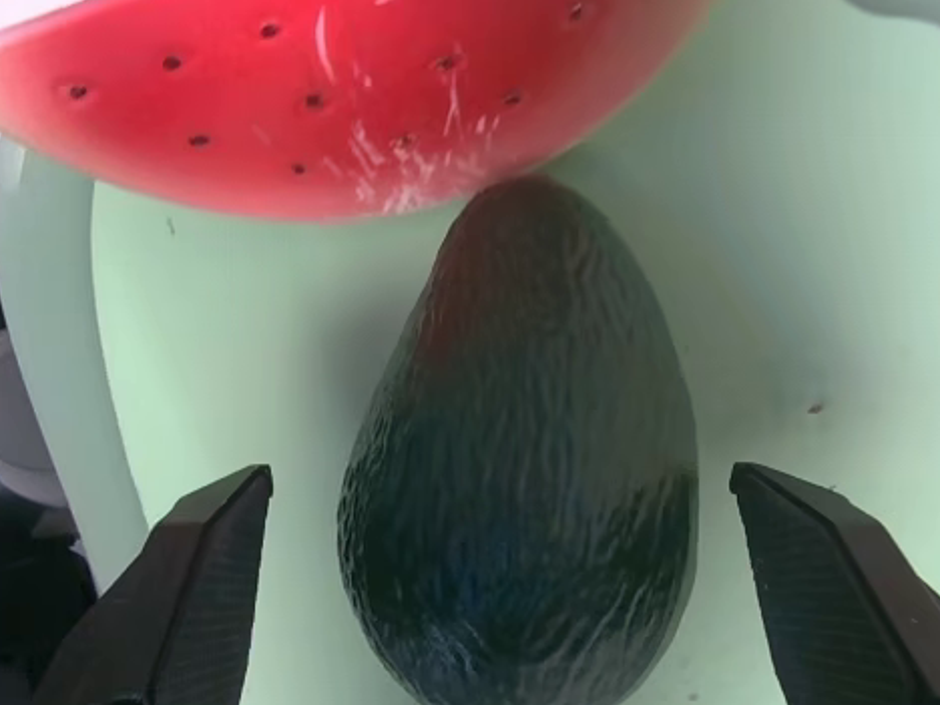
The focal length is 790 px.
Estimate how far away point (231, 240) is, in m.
0.181
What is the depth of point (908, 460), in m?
0.144
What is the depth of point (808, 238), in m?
0.148
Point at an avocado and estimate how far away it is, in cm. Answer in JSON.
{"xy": [517, 517], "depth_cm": 10.1}
